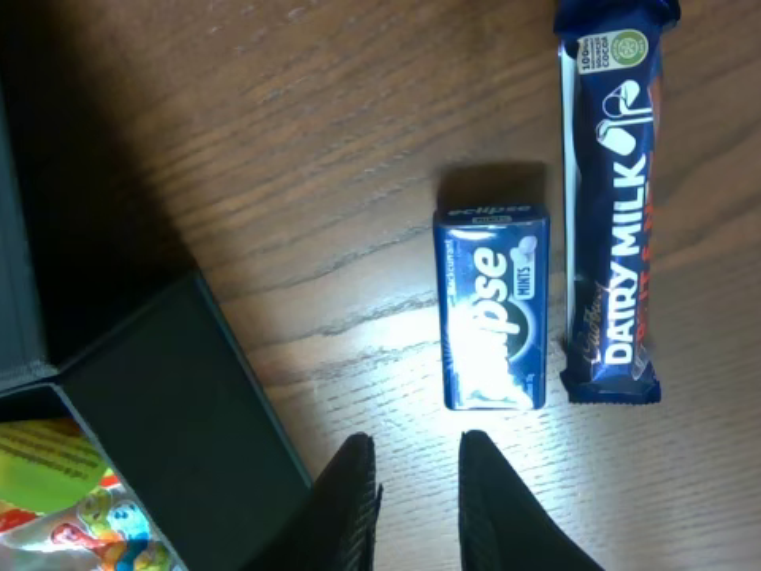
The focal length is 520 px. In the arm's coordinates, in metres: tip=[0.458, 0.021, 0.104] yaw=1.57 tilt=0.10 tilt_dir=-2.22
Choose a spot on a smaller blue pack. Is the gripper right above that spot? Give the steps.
Smaller blue pack: at (490, 238)
Where the gripper would land: (433, 287)
Error right in the picture ≈ 0.018 m
Error up in the picture ≈ 0.020 m
Picture right, in the arm's axes = (cos(yaw), sin(yaw)) = (cos(1.57), sin(1.57)) = (0.001, 1.000)
Picture up, in the arm's axes = (-sin(yaw), cos(yaw)) = (-1.000, 0.001)
Move = error right × picture right + error up × picture up = 0.018 × (0.001, 1.000) + 0.020 × (-1.000, 0.001) = (-0.020, 0.018) m
Target = tip + move = (0.458, 0.021) + (-0.020, 0.018) = (0.438, 0.039) m
Length of the move = √((-0.020)² + 0.018²) = 0.027 m
Lined up (within 0.02 m)? 0.027 ≥ 0.02, so no
